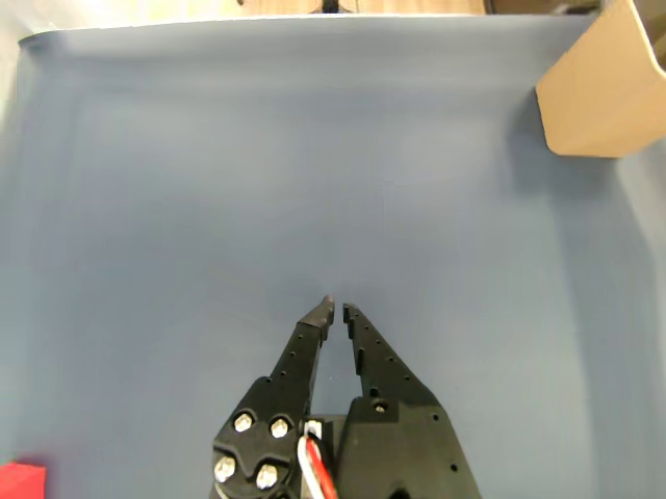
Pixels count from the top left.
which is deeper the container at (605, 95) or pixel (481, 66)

Pixel (481, 66)

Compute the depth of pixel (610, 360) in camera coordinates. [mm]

178 mm

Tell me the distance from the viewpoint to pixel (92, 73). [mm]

251 mm

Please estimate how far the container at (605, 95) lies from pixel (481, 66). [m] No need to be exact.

0.11 m

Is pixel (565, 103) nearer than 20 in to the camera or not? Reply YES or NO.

YES

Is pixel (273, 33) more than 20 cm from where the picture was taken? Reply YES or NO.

YES

